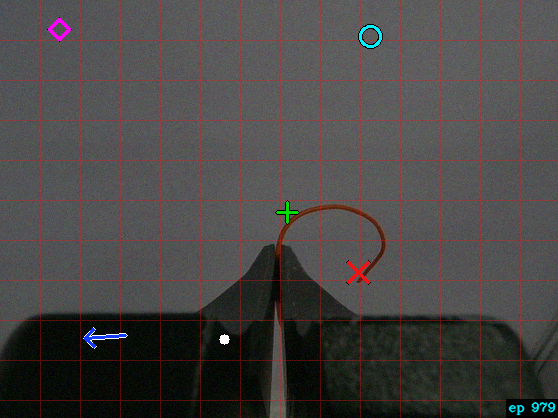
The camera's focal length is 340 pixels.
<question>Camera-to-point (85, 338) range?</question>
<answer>3.3 cm or so.</answer>
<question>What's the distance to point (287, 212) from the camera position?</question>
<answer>That's 53.5 cm.</answer>
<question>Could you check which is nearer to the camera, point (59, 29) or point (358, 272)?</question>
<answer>Point (59, 29) is the nearer one.</answer>
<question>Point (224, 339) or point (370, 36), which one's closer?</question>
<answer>Going with point (224, 339).</answer>
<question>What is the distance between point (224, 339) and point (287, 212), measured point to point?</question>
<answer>roughly 49.7 cm</answer>
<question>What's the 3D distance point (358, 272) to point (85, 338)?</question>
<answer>My estimate is 61.9 cm.</answer>
